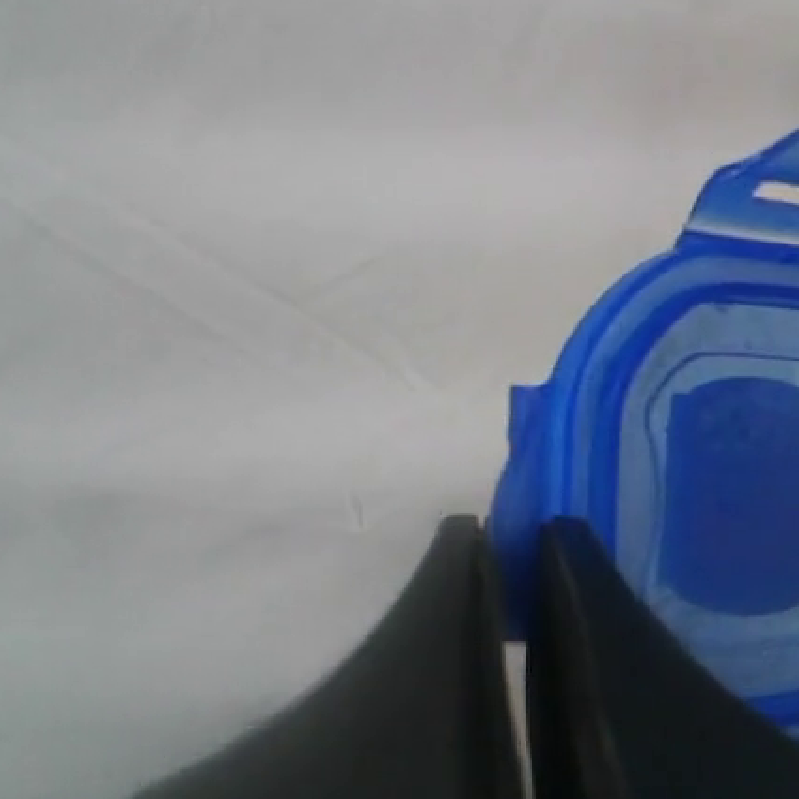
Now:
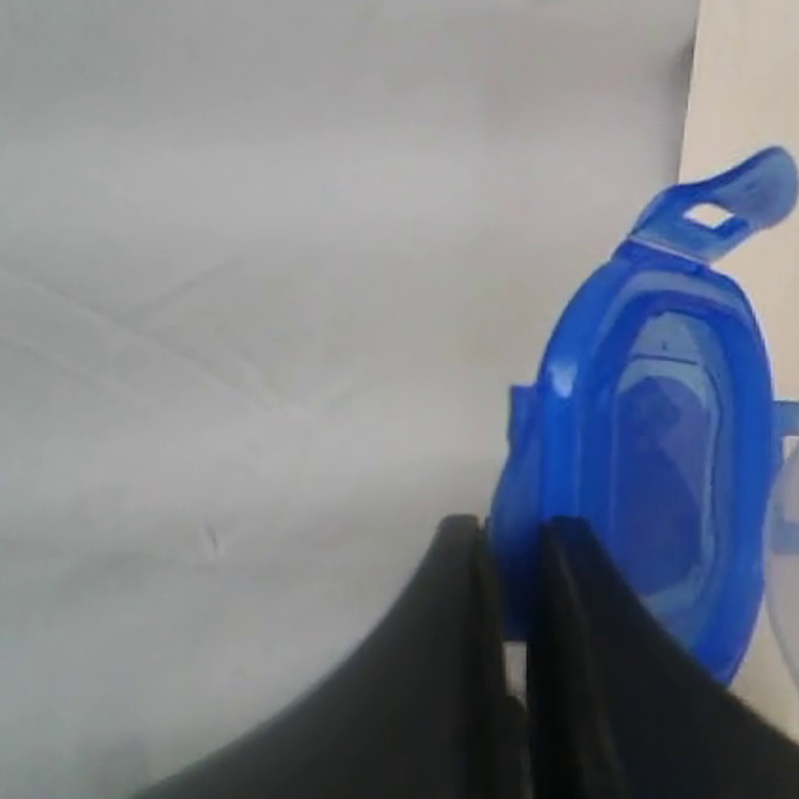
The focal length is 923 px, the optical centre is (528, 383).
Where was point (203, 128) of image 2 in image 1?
[376, 120]
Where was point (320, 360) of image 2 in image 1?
[468, 347]
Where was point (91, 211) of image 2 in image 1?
[269, 195]
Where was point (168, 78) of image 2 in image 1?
[347, 71]
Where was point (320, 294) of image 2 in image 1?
[472, 283]
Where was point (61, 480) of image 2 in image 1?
[224, 448]
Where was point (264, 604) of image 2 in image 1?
[400, 581]
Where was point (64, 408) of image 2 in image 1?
[232, 381]
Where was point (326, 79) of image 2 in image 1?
[492, 77]
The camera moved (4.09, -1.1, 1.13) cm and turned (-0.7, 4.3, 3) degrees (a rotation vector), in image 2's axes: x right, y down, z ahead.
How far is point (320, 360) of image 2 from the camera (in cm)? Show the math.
In image 1: (468, 347)
Lens distortion: small
Without the rotation = (468, 347) rotated by (0.7, -4.3, -3) degrees = (396, 340)
Shift in x = 396 − 320 = 76 px
Pixels from centre = 396 − 528 = -132 px
Depth = (focal length × move right − pixels from centre × move ahead) / shift = (923 × 4.09 − (-132) × 1.13) / 76 = (3775.07 − (-149.16)) / 76 = 3924.23 / 76 = 51.6 cm
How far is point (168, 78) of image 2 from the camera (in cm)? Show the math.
In image 1: (347, 71)
Lens distortion: small
Without the rotation = (347, 71) rotated by (0.7, -4.3, -3) degrees = (256, 64)
Shift in x = 256 − 168 = 88 px
Pixels from centre = 256 − 528 = -272 px
Depth = (focal length × move right − pixels from centre × move ahead) / shift = (923 × 4.09 − (-272) × 1.13) / 88 = (3775.07 − (-307.36)) / 88 = 4082.43 / 88 = 46.4 cm
